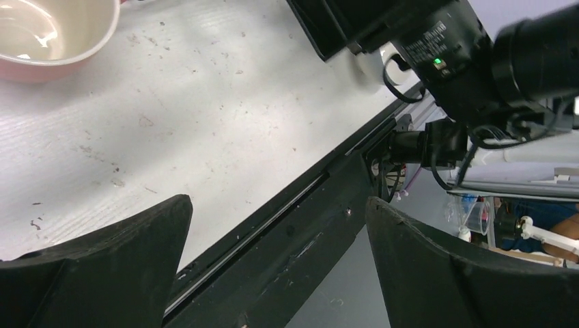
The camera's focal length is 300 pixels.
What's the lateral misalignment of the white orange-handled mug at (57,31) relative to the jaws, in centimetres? Roughly 17.4 centimetres to the left for the white orange-handled mug at (57,31).
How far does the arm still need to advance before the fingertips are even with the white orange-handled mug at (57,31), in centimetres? 13.9 centimetres or so.
